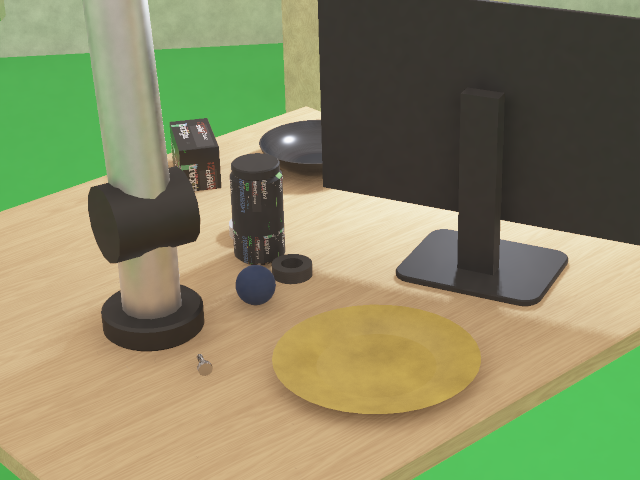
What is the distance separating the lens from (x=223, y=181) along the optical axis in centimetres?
234.7

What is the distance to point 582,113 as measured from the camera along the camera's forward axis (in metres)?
1.864

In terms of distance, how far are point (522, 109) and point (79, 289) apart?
0.683 metres

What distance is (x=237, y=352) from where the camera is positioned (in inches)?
72.82

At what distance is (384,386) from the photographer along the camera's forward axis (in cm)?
175.8

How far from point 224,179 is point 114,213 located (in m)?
0.597

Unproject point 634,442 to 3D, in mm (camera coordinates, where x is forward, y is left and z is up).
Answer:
(2902, -655, -422)

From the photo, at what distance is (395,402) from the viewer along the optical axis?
171.3cm

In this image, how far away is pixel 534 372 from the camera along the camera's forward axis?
70.31 inches

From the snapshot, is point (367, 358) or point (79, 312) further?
point (79, 312)

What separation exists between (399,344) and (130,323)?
35.9cm

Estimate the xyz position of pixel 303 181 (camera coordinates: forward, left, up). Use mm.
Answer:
(2338, 28, 98)

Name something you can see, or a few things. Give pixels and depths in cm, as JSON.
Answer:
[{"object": "box", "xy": [196, 153], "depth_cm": 228.5}, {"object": "monitor", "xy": [485, 129], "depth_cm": 191.0}]

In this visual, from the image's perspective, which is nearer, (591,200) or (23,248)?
(591,200)

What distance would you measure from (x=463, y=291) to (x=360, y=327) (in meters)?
0.178

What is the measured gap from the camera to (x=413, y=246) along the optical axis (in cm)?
211.3

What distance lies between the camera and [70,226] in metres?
2.207

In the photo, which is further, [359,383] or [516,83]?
[516,83]
